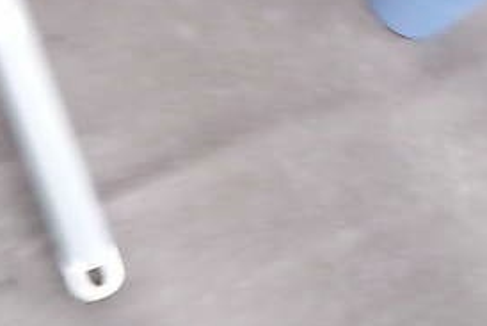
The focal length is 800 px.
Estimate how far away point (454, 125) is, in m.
0.43
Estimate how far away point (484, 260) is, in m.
0.41
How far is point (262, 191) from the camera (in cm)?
37.6
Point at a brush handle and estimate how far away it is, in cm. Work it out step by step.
Pixel: (93, 269)
Edges: (11, 124), (62, 105)
Size in the image = sqrt((62 - 11)^2 + (124 - 105)^2) = 54 px
Actual size ≈ 2.3 cm
Distance = focal length * actual size / size in the image = 800 * 2.3 / 54 = 34.1 cm
